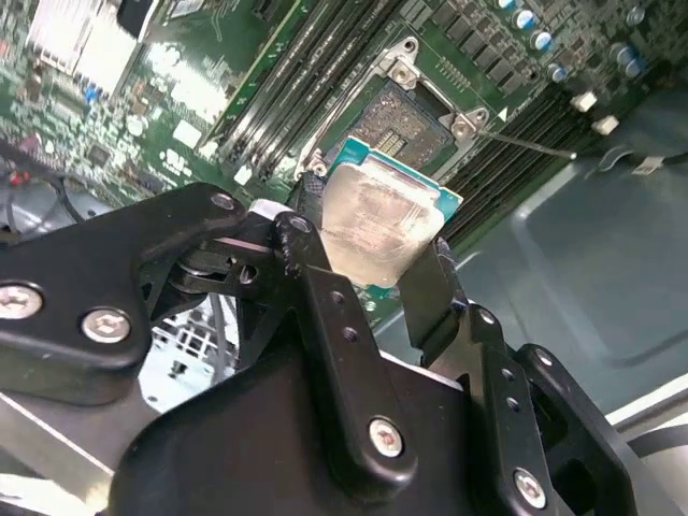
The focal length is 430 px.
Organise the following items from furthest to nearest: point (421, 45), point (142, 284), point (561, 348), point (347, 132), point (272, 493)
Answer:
point (347, 132), point (421, 45), point (561, 348), point (142, 284), point (272, 493)

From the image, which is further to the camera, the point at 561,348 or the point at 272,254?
the point at 561,348

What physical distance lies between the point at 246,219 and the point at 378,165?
0.05 metres

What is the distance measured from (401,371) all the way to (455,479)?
2.3 centimetres

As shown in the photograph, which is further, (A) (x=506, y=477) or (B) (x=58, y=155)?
(B) (x=58, y=155)

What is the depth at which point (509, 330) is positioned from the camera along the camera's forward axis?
0.740 ft

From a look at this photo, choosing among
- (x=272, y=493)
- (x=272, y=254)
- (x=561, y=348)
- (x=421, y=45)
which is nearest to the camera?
(x=272, y=493)

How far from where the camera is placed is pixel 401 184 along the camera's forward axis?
0.14m

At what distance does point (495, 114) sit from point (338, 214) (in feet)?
0.47

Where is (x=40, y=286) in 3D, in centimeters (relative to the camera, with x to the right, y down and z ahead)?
(-4.3, 0.4, 6.0)

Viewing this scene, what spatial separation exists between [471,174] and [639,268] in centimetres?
10.3

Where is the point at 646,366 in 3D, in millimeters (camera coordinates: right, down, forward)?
(115, 41, 158)

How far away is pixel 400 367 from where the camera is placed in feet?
0.29

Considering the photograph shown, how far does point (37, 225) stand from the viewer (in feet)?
0.89

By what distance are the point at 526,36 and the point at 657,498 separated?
0.687 ft

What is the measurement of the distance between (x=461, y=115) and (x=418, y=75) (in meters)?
0.03

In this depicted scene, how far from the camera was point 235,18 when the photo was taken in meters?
0.21

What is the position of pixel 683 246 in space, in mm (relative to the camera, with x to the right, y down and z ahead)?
(143, -4, 177)

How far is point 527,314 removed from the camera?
222 millimetres

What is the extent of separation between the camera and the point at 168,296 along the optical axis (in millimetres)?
95

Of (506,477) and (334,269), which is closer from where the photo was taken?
(506,477)

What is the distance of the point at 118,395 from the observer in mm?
60

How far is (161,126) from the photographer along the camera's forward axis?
24.3 centimetres
